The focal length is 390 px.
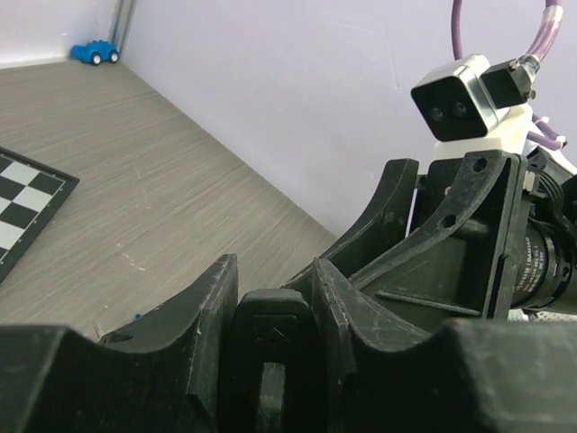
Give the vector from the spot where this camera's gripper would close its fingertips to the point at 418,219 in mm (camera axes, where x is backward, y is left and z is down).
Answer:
(-87, -85, -17)

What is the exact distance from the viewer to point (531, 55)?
0.686 ft

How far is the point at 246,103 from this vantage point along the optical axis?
838mm

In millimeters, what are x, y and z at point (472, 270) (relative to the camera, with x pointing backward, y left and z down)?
(-187, -88, 26)

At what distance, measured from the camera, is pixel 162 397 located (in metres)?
0.059

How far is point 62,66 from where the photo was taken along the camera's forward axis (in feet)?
2.540

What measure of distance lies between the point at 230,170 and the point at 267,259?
0.749ft

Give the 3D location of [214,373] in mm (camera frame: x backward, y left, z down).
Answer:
(-100, 19, 41)

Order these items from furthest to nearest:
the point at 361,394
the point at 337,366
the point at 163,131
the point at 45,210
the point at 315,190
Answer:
the point at 315,190 > the point at 163,131 > the point at 45,210 > the point at 337,366 > the point at 361,394

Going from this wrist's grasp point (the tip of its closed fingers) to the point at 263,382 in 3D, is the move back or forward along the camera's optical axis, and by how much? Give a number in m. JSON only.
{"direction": "back", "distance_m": 0.048}

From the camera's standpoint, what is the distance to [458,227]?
0.588ft

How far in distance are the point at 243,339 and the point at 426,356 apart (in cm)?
7.2

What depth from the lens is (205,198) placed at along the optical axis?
0.724m

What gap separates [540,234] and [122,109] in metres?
0.767

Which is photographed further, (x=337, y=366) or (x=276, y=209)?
(x=276, y=209)

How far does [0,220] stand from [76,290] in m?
0.128

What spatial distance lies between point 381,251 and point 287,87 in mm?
626

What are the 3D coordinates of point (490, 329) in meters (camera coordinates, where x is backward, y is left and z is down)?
(-0.035, -0.018, 0.010)

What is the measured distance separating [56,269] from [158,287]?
131mm

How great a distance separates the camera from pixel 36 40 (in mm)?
741

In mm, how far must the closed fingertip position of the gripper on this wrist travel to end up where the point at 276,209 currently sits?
659

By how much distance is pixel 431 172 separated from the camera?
0.235 m

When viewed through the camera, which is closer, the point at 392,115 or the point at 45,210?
the point at 45,210

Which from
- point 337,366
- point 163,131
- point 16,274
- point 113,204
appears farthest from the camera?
point 163,131

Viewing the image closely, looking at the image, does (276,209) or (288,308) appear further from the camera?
(276,209)

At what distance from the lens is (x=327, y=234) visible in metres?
0.841

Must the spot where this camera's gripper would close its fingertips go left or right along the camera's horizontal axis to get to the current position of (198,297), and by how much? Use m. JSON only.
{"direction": "left", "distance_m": 0.017}
